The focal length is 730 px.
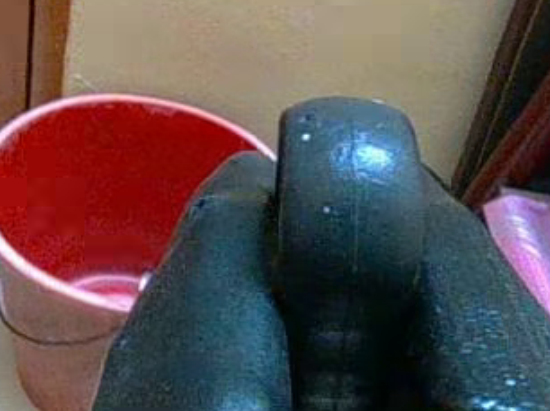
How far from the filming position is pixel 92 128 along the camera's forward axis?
0.752 meters

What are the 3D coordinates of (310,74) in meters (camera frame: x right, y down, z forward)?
(0.037, -0.140, 0.760)

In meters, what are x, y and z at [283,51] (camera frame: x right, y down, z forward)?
(0.009, -0.160, 0.738)

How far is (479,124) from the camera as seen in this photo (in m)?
0.751

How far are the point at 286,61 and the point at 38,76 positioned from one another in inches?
10.36

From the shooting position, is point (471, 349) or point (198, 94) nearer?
point (471, 349)

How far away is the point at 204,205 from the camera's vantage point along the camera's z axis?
0.248 feet

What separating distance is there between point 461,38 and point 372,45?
9.0 centimetres

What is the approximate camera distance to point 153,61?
744 millimetres

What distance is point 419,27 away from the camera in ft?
2.373

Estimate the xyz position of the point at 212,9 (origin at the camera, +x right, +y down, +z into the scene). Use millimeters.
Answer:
(-61, -195, 702)

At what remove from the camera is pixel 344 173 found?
6.5cm

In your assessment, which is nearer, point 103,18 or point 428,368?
point 428,368

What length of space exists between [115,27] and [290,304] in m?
0.696

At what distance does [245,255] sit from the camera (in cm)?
6.7

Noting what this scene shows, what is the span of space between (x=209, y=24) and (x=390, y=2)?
181 mm

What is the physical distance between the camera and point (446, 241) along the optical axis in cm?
7.0

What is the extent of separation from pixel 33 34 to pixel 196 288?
721mm

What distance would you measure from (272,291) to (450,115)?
2.534 feet

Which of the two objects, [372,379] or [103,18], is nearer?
[372,379]

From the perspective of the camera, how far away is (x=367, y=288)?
65 mm
